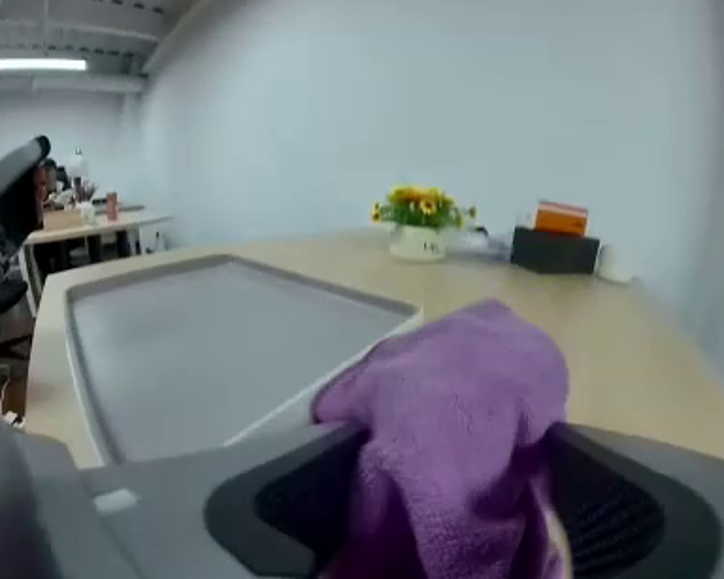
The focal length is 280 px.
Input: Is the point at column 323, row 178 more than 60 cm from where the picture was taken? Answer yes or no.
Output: yes
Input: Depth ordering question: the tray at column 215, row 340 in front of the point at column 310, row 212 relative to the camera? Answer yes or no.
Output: yes
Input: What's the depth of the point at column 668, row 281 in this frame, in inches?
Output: About 19.8 in from the camera.
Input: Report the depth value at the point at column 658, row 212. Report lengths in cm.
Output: Looks like 48.9 cm.
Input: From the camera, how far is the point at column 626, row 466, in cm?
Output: It's 4.0 cm away.
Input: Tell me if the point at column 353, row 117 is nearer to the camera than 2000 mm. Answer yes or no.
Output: yes
